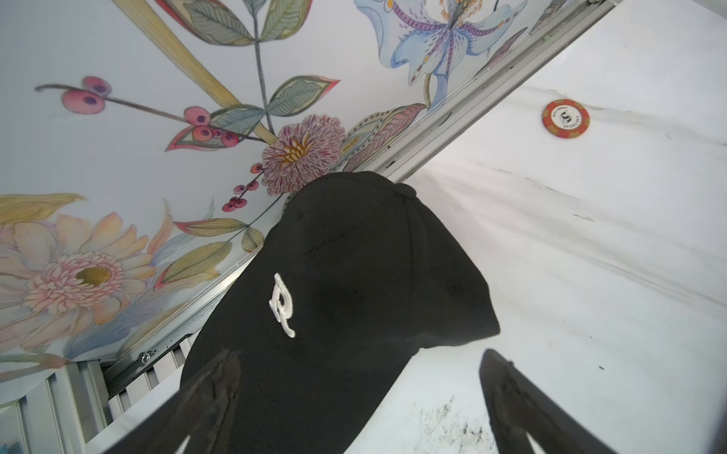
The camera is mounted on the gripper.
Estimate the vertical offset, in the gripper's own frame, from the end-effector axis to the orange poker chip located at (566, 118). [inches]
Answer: 2.4 inches up.
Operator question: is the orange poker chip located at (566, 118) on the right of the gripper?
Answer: Yes.
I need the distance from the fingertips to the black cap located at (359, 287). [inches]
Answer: 1.9 inches.
